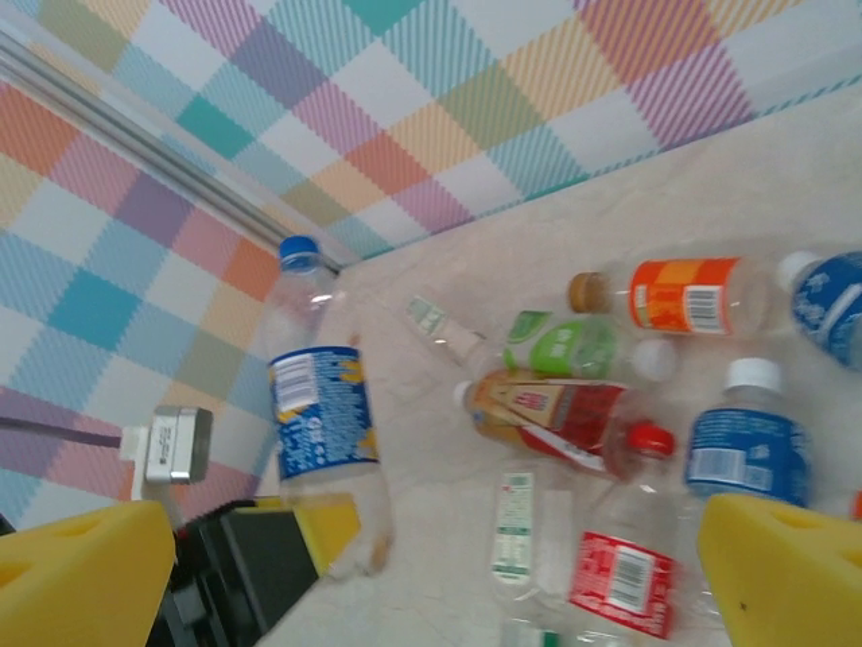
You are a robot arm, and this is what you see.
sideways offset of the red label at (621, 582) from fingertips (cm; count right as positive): 11
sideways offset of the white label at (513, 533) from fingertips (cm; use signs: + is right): 6
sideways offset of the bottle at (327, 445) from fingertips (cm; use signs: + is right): -6
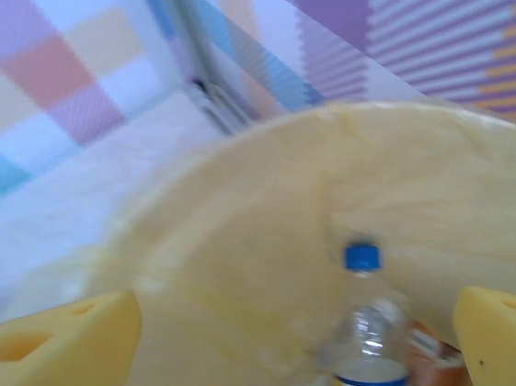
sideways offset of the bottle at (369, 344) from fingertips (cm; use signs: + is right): 6
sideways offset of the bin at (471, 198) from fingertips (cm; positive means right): 10
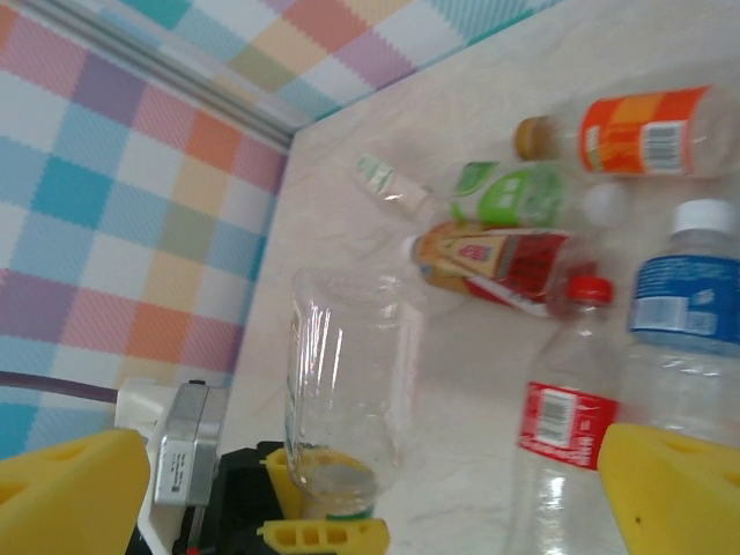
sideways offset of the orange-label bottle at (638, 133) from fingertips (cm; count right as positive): 18
